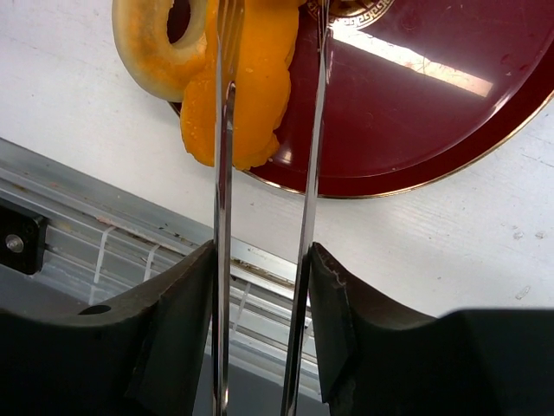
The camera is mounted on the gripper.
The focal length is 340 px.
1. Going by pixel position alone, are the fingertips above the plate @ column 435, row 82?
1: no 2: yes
1: no
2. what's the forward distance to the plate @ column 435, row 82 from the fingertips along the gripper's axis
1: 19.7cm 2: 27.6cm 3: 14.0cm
3: 14.0cm
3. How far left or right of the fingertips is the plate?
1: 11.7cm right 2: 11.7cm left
1: 11.7cm right
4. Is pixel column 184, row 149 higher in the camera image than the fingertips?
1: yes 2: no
1: yes
